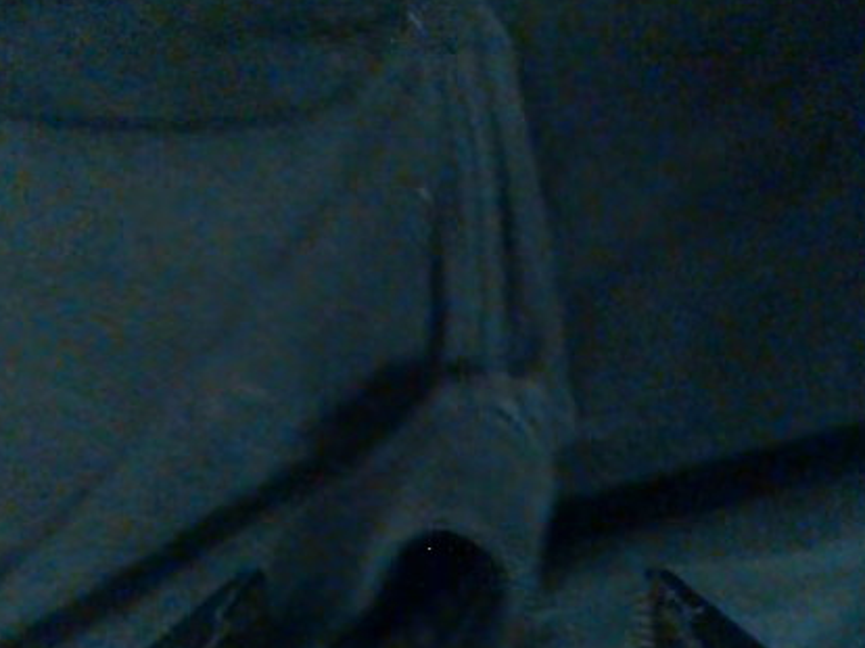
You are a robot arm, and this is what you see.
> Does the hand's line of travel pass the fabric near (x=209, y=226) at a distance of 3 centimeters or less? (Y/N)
N
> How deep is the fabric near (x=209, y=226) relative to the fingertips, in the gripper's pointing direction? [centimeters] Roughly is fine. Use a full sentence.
The fabric near (x=209, y=226) lies ahead of the gripper tips, along the gripper axis, by 4 centimeters.
